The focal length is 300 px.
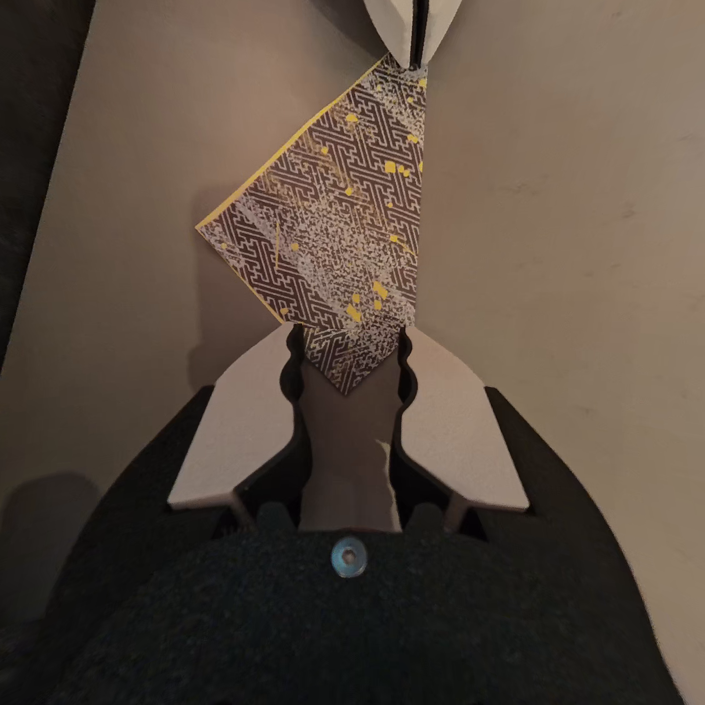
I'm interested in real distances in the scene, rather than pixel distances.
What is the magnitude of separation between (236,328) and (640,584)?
0.808ft

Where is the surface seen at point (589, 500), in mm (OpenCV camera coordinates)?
(50, 31, 62)

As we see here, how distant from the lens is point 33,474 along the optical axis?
0.489 ft

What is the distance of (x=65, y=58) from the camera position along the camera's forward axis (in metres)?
0.142

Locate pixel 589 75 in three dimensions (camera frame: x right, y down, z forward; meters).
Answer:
(0.115, -0.135, 0.144)

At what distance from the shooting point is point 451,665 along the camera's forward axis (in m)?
0.039

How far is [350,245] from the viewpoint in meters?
0.147

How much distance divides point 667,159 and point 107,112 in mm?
275

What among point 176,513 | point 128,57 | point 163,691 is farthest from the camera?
point 128,57

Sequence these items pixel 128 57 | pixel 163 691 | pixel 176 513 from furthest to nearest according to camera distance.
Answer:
pixel 128 57 > pixel 176 513 > pixel 163 691

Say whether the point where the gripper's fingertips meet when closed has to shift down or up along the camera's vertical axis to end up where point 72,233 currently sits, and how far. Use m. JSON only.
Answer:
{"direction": "up", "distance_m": 0.048}

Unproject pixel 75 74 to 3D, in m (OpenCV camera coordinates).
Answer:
(-0.135, -0.135, 0.144)

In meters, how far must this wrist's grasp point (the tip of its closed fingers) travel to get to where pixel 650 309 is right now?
0.151

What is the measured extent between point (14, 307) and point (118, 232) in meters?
0.065

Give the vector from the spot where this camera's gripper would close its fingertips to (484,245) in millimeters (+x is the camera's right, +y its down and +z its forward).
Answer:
(66, -42, 5)

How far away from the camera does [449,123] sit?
0.476ft

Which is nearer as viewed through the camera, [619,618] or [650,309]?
[619,618]

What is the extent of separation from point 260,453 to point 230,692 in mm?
39

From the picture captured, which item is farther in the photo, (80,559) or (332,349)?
(332,349)

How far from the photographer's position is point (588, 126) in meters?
0.145

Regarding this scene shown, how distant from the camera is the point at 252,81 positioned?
5.65 inches

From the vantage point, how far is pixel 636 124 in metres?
0.145

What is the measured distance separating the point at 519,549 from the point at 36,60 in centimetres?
25.8

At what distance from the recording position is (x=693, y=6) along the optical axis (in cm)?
14.3

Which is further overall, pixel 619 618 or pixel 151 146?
pixel 151 146

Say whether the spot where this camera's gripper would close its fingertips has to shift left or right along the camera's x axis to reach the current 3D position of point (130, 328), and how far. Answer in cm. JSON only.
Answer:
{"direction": "left", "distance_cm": 11.0}

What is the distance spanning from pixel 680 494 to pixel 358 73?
0.873ft
